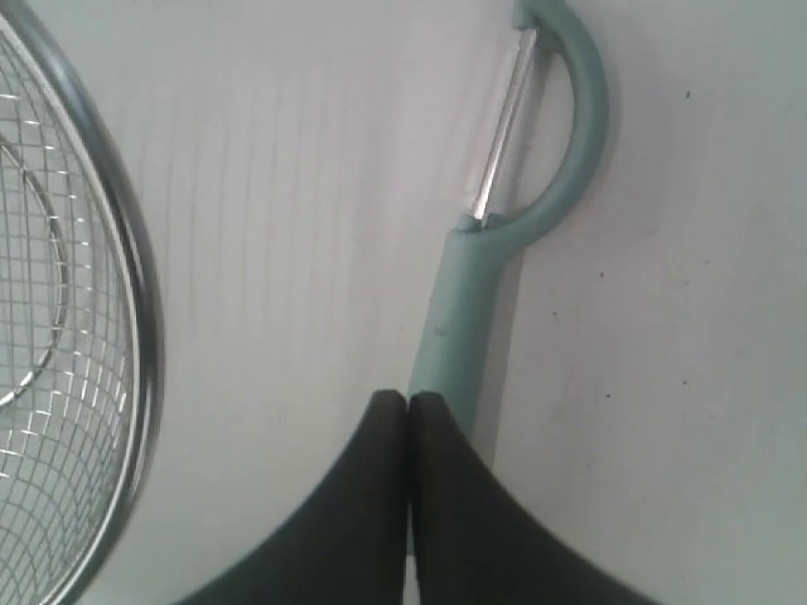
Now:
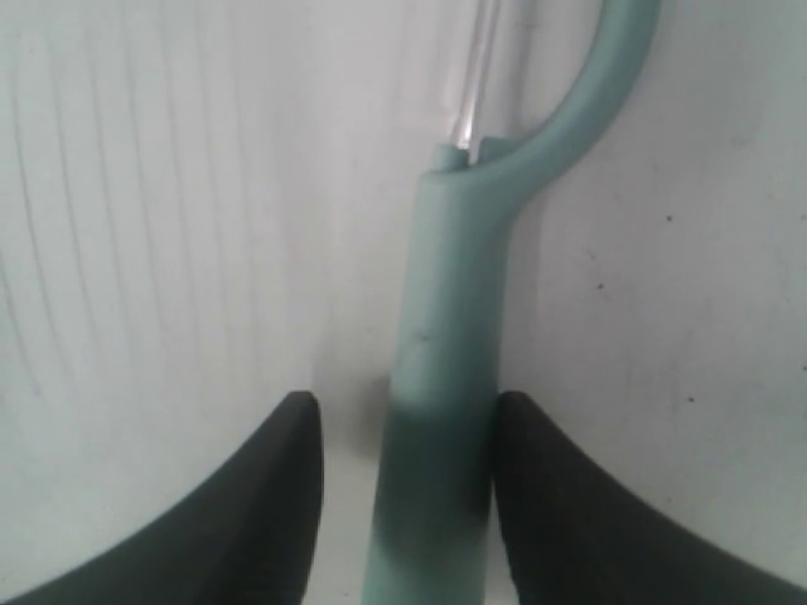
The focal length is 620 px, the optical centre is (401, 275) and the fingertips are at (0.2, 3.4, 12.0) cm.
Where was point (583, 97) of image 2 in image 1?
[554, 195]
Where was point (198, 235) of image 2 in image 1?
[300, 252]
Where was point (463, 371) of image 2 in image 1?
[462, 364]
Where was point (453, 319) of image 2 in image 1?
[459, 328]
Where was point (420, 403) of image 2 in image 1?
[433, 380]
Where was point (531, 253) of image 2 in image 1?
[513, 289]
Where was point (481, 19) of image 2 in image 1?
[496, 140]
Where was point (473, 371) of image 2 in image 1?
[469, 363]
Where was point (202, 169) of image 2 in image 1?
[310, 211]
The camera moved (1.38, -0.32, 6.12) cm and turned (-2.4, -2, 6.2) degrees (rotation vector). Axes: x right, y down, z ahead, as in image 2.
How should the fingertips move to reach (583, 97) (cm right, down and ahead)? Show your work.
Match in image 1: (554, 195)
Lens distortion: small
Corrected for the turn = (554, 195) rotated by (2.4, 2, -6.2) degrees = (567, 150)
Shift in y = 150 − 97 = 53 px
Pixels from centre = 150 − 275 = -125 px
Depth = (focal length × move down − pixels from centre × move ahead) ÷ shift = (620 × (-0.32) − (-125) × 6.12) ÷ 53 = (-198.4 − (-765)) ÷ 53 = 566.6 ÷ 53 = 10.7 cm
Right of the camera = (x − centre x) × depth ÷ focal length = (583 − 401) × 10.7 ÷ 620 = 3.1 cm
Down from the camera = (y − centre y) × depth ÷ focal length = (97 − 275) × 10.7 ÷ 620 = -3.1 cm
Offset = (right, down, depth) − fingertips = (3.1, -3.1, 10.7) − (0.2, 3.4, 12.0) = (2.9, -6.5, -1.3) cm
If I closed now, would that point be between the fingertips? no
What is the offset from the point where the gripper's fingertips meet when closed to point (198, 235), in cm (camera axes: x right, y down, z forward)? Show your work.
Match in image 1: (300, 252)
Lens distortion: small
Corrected for the turn = (300, 252) rotated by (2.4, 2, -6.2) degrees = (319, 236)
Shift in x = 319 − 198 = 121 px
Pixels from centre = 319 − 401 = -82 px
Depth = (focal length × move right − pixels from centre × move ahead) ÷ shift = (620 × 1.38 − (-82) × 6.12) ÷ 121 = (855.6 − (-501.84)) ÷ 121 = 1357.44 ÷ 121 = 11.2 cm
Right of the camera = (x − centre x) × depth ÷ focal length = (198 − 401) × 11.2 ÷ 620 = -3.7 cm
Down from the camera = (y − centre y) × depth ÷ focal length = (235 − 275) × 11.2 ÷ 620 = -0.7 cm
Offset = (right, down, depth) − fingertips = (-3.7, -0.7, 11.2) − (0.2, 3.4, 12.0) = (-3.9, -4.1, -0.8) cm
If I closed now, would that point be between the fingertips? no
